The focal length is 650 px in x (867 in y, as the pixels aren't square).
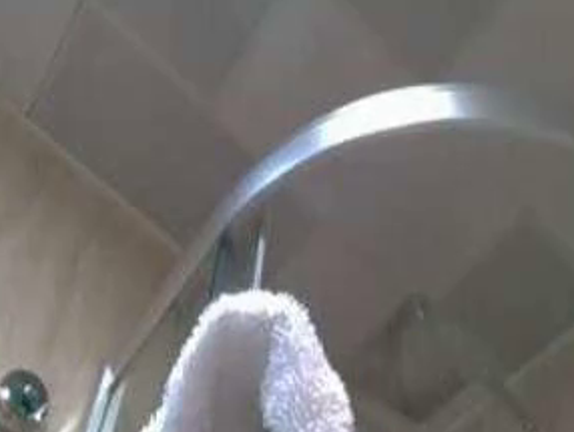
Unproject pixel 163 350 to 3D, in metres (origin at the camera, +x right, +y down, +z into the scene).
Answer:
(-0.211, 0.172, 1.105)

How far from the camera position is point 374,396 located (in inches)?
62.40

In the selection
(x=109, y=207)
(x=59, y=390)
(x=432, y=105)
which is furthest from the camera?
(x=109, y=207)

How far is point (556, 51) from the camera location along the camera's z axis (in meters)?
1.219

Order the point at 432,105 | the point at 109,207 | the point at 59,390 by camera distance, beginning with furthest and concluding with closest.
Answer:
1. the point at 109,207
2. the point at 59,390
3. the point at 432,105

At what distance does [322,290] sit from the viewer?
4.810 feet

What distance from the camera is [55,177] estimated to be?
139.1cm

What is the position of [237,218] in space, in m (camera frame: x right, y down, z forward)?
(-0.077, 0.002, 1.022)

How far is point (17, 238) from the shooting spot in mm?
1266

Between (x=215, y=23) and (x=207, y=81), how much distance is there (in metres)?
0.097

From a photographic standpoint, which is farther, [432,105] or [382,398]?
[382,398]

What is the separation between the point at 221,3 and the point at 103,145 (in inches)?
14.59

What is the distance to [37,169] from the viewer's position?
1.375 meters

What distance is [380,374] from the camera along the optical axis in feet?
5.055

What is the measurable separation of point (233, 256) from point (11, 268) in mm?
490

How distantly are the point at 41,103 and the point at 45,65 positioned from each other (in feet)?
0.238

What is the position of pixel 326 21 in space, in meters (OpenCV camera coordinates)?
(0.073, -0.274, 1.238)

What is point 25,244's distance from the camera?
4.165 ft

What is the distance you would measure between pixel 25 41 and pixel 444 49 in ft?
2.718

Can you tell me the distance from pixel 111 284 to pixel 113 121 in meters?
0.257

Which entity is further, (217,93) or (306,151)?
(217,93)

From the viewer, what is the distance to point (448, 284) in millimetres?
1407
